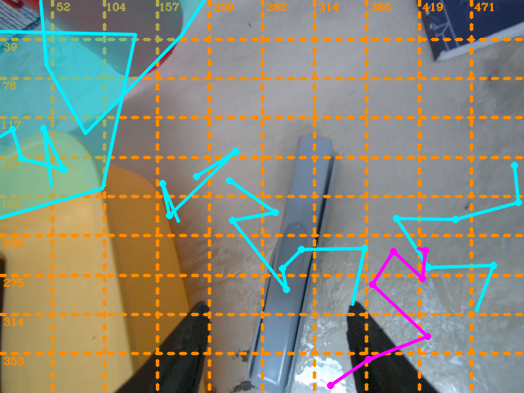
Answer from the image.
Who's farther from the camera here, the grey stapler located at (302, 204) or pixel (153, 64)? pixel (153, 64)
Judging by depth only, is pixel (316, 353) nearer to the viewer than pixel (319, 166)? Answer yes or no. No
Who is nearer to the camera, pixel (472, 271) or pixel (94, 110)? pixel (472, 271)
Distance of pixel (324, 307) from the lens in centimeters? 14.6
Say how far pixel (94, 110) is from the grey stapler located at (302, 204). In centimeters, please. 24.3
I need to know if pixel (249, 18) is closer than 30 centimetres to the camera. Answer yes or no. Yes
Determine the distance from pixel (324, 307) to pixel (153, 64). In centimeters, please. 24.7
